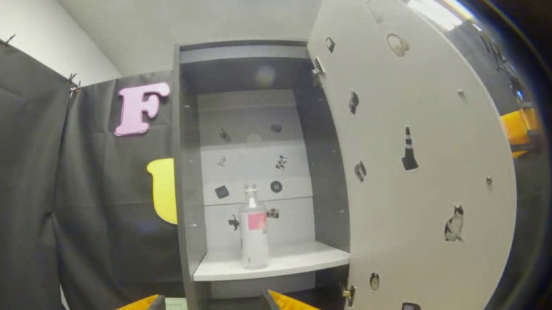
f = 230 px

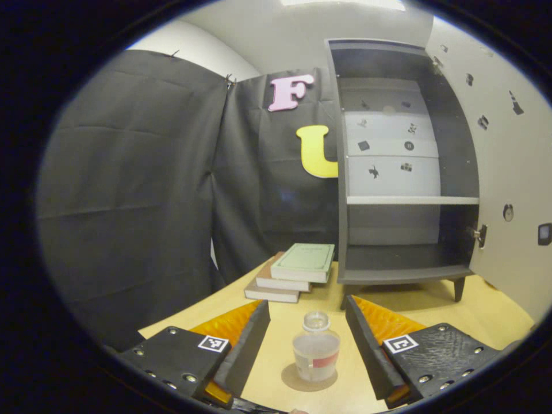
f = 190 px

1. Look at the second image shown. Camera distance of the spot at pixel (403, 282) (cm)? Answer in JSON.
{"value_cm": 33.5}
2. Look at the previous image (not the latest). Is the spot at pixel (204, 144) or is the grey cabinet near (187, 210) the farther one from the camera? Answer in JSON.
{"value": "spot at pixel (204, 144)"}
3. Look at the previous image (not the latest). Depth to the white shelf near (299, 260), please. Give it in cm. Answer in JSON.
{"value_cm": 51.3}
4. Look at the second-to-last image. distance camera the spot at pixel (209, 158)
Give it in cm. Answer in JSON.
{"value_cm": 79.5}
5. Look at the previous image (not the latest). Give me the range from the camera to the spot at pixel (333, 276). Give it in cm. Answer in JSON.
{"value_cm": 57.7}
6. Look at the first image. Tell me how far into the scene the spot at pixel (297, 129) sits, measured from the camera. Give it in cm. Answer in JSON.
{"value_cm": 89.0}
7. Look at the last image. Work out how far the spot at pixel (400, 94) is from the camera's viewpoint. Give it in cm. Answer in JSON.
{"value_cm": 54.9}
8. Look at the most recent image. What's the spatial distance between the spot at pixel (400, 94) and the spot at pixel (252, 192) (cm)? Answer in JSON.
{"value_cm": 102.1}
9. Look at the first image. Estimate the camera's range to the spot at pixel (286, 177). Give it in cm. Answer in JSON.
{"value_cm": 81.6}
